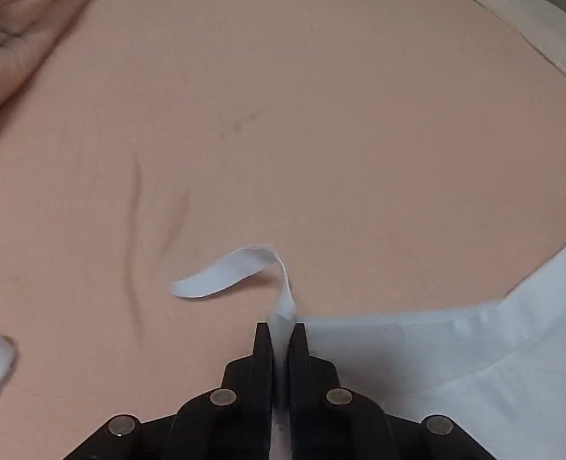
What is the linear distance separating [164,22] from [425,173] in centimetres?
36.3

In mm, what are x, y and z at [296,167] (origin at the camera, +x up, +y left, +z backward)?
(42, -9, -219)

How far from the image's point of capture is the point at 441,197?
21.0 centimetres

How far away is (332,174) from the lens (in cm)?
21.7

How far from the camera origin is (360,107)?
25.3 cm

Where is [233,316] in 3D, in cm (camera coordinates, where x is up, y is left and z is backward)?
(-4.6, 2.7, -16.8)

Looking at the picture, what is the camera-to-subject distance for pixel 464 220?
202mm

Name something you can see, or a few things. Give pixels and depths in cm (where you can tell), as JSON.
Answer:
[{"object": "white garment", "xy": [522, 371]}, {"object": "peach bed", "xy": [310, 122], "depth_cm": 24.3}, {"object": "white strap", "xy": [230, 276]}]

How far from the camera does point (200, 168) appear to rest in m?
0.219

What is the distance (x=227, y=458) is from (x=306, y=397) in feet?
0.081

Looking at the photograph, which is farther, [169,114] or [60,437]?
[169,114]

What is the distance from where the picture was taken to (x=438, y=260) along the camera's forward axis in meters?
0.186

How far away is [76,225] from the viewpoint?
0.642 feet

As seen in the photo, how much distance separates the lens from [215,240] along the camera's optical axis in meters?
0.191

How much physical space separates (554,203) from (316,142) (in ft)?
0.718

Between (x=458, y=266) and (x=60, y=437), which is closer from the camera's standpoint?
(x=60, y=437)

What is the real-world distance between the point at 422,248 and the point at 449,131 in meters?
0.125

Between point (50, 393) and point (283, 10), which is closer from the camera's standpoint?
point (50, 393)
